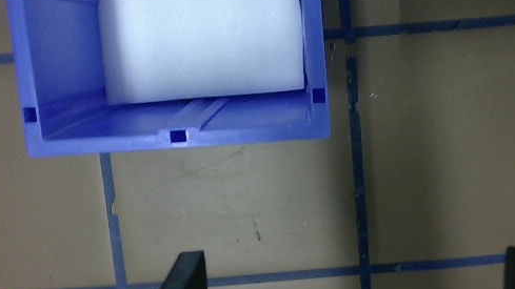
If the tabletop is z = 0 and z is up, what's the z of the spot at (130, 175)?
0.0in

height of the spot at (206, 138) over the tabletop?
5.4in

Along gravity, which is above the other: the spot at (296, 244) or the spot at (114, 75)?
the spot at (114, 75)

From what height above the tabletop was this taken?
18.0in

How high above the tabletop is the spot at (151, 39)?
1.2in

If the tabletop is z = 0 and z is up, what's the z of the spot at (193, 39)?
1.2in

